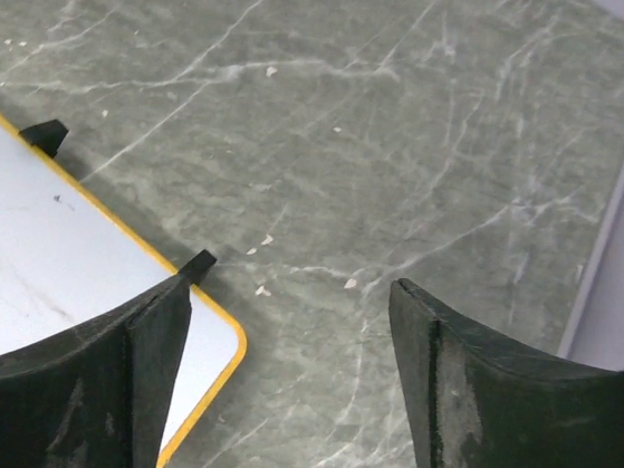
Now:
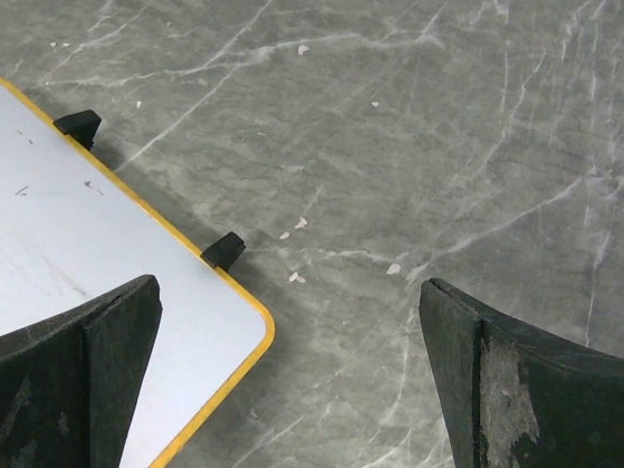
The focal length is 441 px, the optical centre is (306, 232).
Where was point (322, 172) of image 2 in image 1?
[287, 192]
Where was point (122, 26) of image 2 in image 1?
[86, 29]
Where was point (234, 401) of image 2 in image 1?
hidden
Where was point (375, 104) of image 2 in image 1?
[337, 129]
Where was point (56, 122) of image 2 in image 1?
[22, 132]
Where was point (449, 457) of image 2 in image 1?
[395, 450]
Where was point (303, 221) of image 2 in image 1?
[269, 238]
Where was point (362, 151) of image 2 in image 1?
[324, 173]
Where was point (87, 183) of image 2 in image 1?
[57, 198]
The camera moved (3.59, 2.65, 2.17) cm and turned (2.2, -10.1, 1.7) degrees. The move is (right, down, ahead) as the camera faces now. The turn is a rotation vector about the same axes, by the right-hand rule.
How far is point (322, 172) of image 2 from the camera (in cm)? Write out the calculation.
In image 1: (287, 192)
Lens distortion: small
Corrected for the turn = (287, 192) rotated by (-2.2, 10.1, -1.7) degrees = (364, 208)
Shift in x = 364 - 322 = 42 px
Pixels from centre = 364 - 306 = 58 px
Depth = (focal length * move right - pixels from centre * move ahead) / shift = (441 * 3.59 - 58 * 2.17) / 42 = (1583.19 - 125.86) / 42 = 1457.33 / 42 = 34.7 cm
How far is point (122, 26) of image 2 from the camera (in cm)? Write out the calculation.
In image 1: (86, 29)
Lens distortion: small
Corrected for the turn = (86, 29) rotated by (-2.2, 10.1, -1.7) degrees = (174, 67)
Shift in x = 174 - 122 = 52 px
Pixels from centre = 174 - 306 = -132 px
Depth = (focal length * move right - pixels from centre * move ahead) / shift = (441 * 3.59 - (-132) * 2.17) / 52 = (1583.19 - (-286.44)) / 52 = 1869.63 / 52 = 36.0 cm
